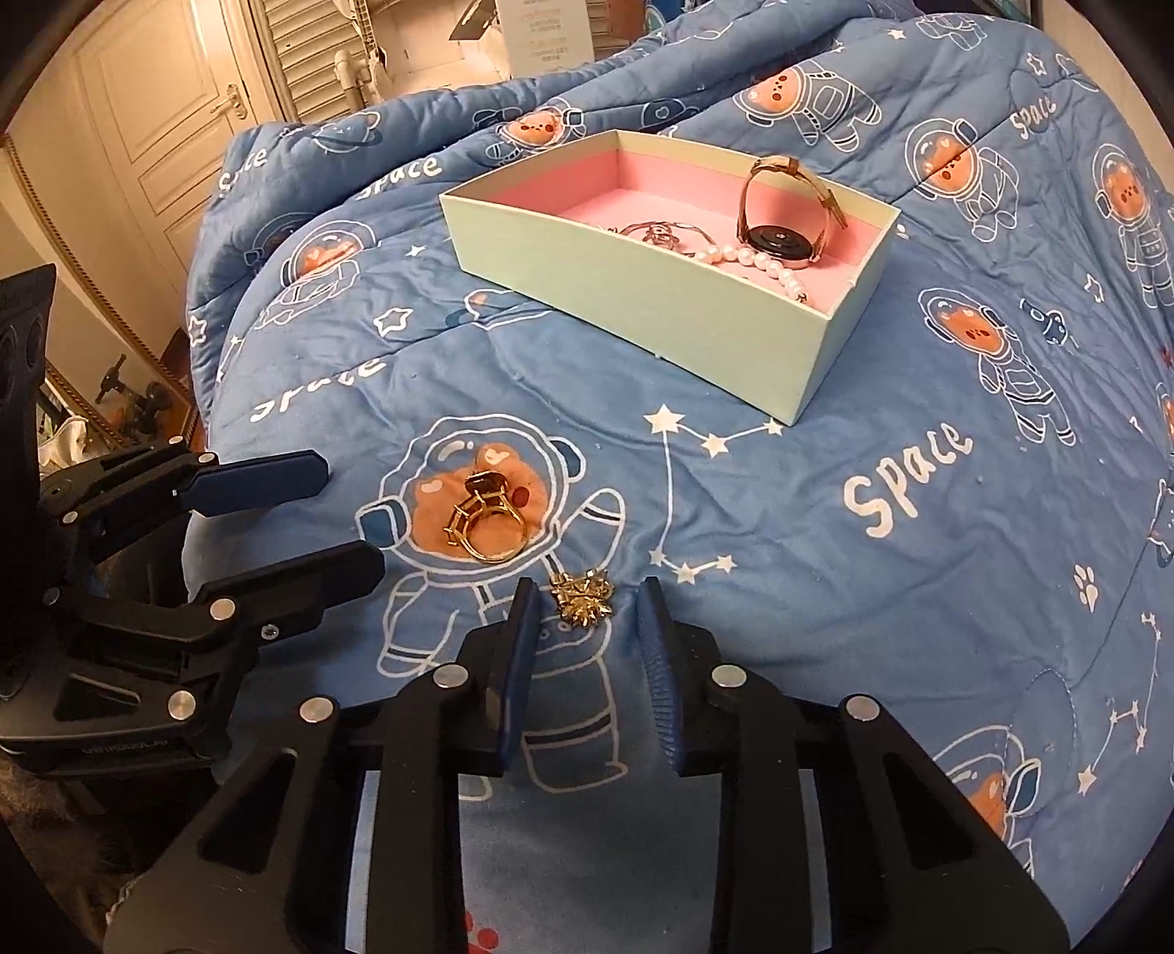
closest to lens, the watch or the gold charm at (580, 597): gold charm
the gold charm at (580, 597) aperture needed (cm): 1.5
spatial distance the gold charm at (580, 597) to the watch at (780, 243) (cm): 21.4
